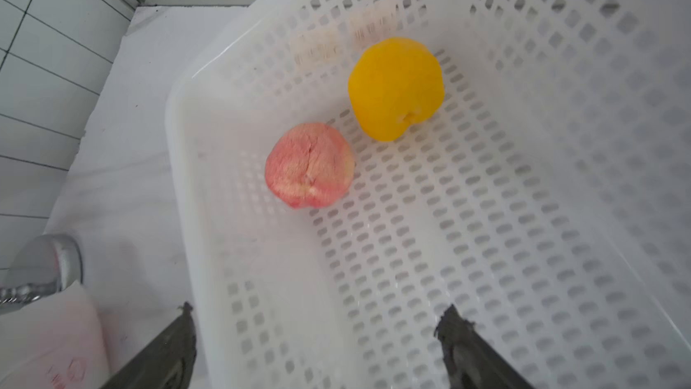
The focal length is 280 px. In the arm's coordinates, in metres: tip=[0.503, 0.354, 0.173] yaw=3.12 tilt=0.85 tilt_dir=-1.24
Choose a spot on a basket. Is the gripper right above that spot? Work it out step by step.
Basket: at (639, 182)
Where the gripper would land: (385, 297)
Offset right in the image ≈ 0.169 m
Offset up in the image ≈ 0.072 m
Image right, in the arm's axes = (cos(yaw), sin(yaw)) = (cos(3.12), sin(3.12)) = (-1.000, 0.022)
Image up, in the arm's axes = (-sin(yaw), cos(yaw)) = (-0.022, -1.000)
Move = offset right × image right + offset up × image up = 0.169 × (-1.000, 0.022) + 0.072 × (-0.022, -1.000) = (-0.171, -0.068) m
Goal = tip + move = (0.503, 0.354) + (-0.171, -0.068) = (0.332, 0.286) m
Length of the move = √((-0.171)² + (-0.068)²) = 0.184 m
Lined up (within 0.02 m)? 0.184 ≥ 0.02, so no
